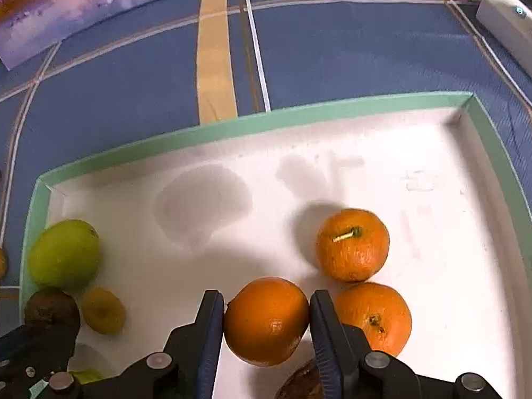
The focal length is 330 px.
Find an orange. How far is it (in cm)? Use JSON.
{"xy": [267, 321], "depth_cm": 10.2}
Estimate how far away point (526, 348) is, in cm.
12.4
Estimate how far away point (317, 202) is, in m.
0.178
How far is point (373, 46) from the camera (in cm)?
21.1
